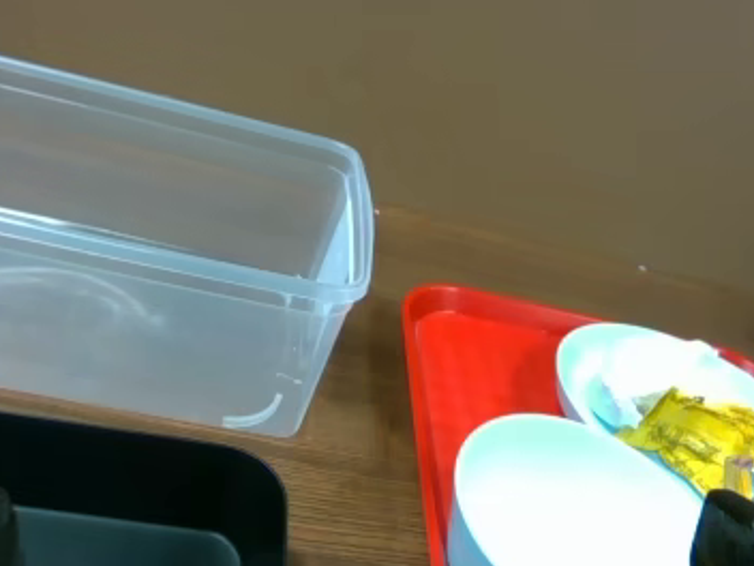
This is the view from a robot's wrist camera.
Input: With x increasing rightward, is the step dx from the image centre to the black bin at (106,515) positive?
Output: no
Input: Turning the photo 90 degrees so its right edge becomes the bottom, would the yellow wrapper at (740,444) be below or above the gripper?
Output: below
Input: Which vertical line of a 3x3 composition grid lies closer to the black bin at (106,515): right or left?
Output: left
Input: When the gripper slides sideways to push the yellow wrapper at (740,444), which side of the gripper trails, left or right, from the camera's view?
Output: left
